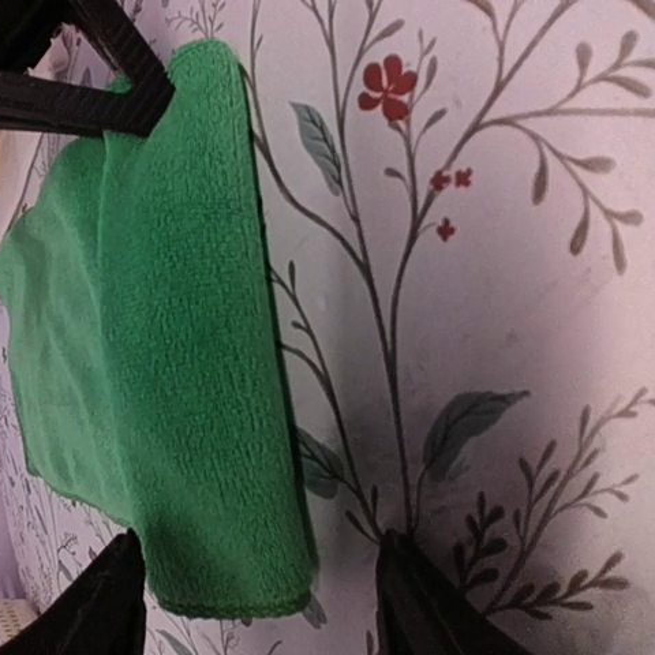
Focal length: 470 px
Quick one: in the image, is the cream-white towel at (0,156) right of the green towel at (128,279) or left of it?
Answer:
left
Looking at the green towel at (128,279), would the cream-white towel at (0,156) have to come closer to the camera or go farther from it to end up there?
Answer:
closer
Relative to the photo, should the cream-white towel at (0,156) be pushed down or up so it arrives at the green towel at (128,279)?
Answer:
down
